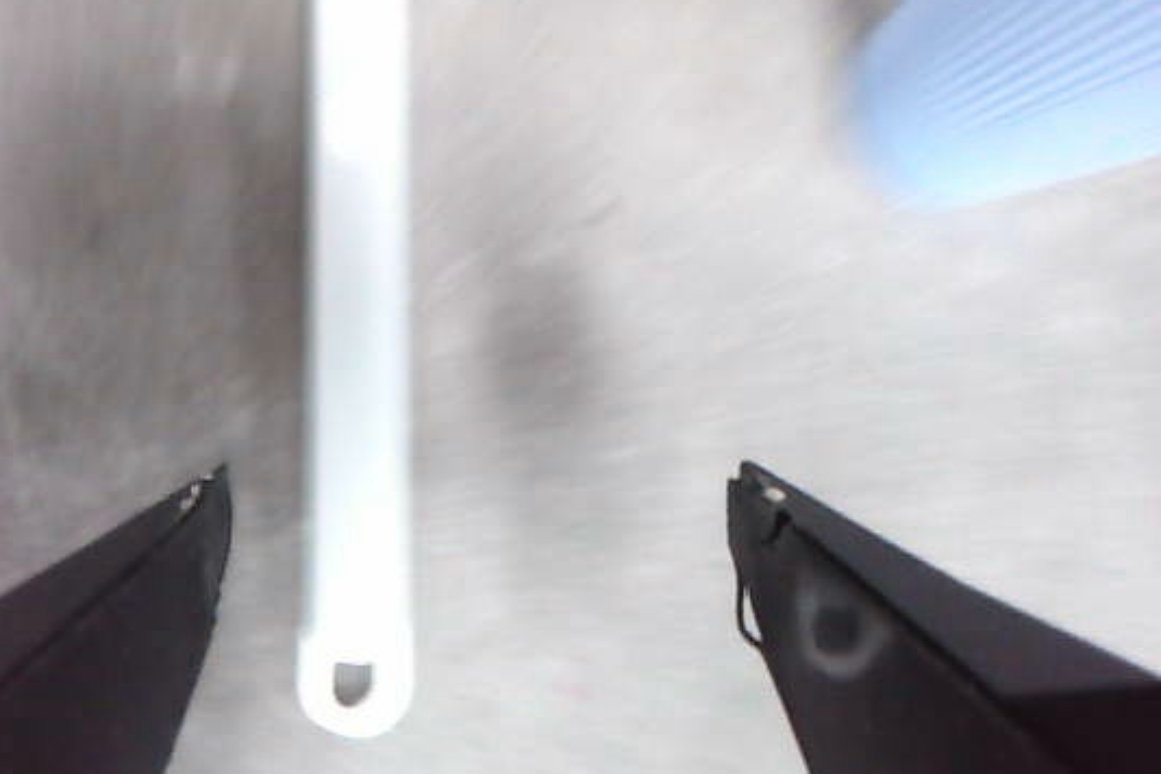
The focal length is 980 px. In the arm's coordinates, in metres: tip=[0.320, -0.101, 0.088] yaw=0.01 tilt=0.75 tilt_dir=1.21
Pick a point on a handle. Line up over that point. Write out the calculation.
Handle: pixel (359, 325)
Spot straight below the gripper: (369, 548)
Error right in the image ≈ -0.003 m
Error up in the image ≈ 0.047 m
Image right, in the arm's axes = (cos(yaw), sin(yaw)) = (cos(0.01), sin(0.01)) = (1.000, 0.010)
Image up, in the arm's axes = (-sin(yaw), cos(yaw)) = (-0.010, 1.000)
Move = error right × image right + error up × image up = -0.003 × (1.000, 0.010) + 0.047 × (-0.010, 1.000) = (-0.003, 0.047) m
New position = tip + move = (0.320, -0.101) + (-0.003, 0.047) = (0.317, -0.054) m
Distance to move = √((-0.003)² + 0.047²) = 0.047 m
Lined up before the move (within 0.02 m)? 0.047 ≥ 0.02, so no
